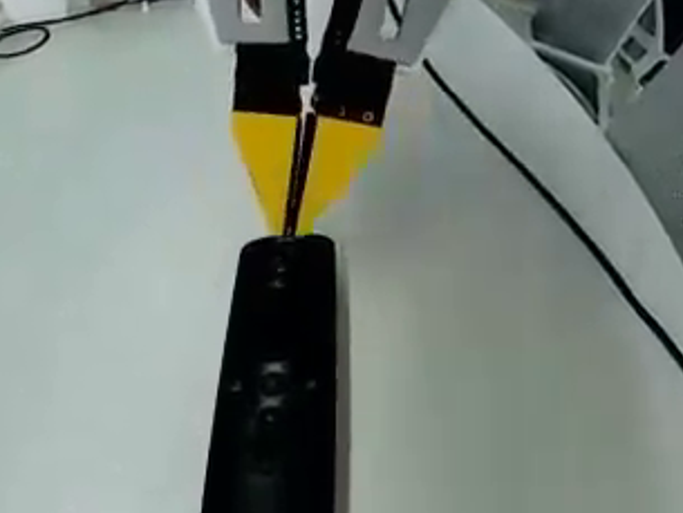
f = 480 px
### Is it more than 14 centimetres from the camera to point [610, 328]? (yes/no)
Yes.

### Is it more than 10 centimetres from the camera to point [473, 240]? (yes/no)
Yes.

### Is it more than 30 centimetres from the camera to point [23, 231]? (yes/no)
No.

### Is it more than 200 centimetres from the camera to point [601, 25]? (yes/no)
No.

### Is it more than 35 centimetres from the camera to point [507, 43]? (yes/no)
Yes.

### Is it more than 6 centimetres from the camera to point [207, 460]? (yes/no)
Yes.

